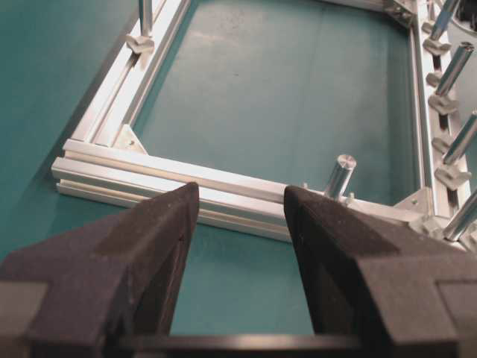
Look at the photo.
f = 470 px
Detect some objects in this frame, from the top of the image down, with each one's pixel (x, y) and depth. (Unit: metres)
metal rod: [148, 19]; 0.418 m
metal rod: [441, 29]; 0.467 m
metal rod: [464, 51]; 0.382 m
metal rod: [459, 146]; 0.353 m
aluminum frame: [103, 160]; 0.344 m
metal rod: [345, 165]; 0.294 m
metal rod: [467, 214]; 0.311 m

